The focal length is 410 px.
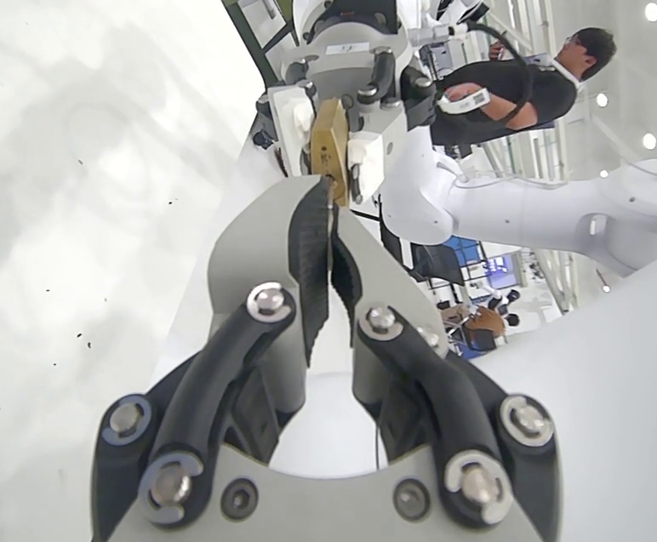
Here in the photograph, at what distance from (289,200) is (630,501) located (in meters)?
0.288

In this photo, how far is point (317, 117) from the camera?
15.0 cm

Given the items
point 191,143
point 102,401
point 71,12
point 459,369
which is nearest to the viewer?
point 459,369

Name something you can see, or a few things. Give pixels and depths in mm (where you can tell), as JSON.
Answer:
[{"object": "key", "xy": [335, 193]}, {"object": "lock", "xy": [328, 149], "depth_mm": 145}]

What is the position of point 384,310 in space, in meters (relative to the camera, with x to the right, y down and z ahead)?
(0.012, 0.009, 0.091)

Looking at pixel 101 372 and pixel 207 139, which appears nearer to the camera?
pixel 101 372

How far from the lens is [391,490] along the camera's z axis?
6.4 centimetres

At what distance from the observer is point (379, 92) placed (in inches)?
6.70

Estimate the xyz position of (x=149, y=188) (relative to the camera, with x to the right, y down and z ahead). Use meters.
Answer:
(-0.160, -0.073, 0.359)

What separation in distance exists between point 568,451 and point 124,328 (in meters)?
0.322

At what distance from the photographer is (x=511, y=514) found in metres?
0.060

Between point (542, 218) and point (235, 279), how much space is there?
472 mm

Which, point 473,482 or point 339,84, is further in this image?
point 339,84

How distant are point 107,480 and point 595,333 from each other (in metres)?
0.349

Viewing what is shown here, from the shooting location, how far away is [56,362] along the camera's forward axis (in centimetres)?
25.4

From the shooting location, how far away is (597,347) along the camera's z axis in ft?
1.016

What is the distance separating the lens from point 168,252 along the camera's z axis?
0.366 metres

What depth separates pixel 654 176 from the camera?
1.337 ft
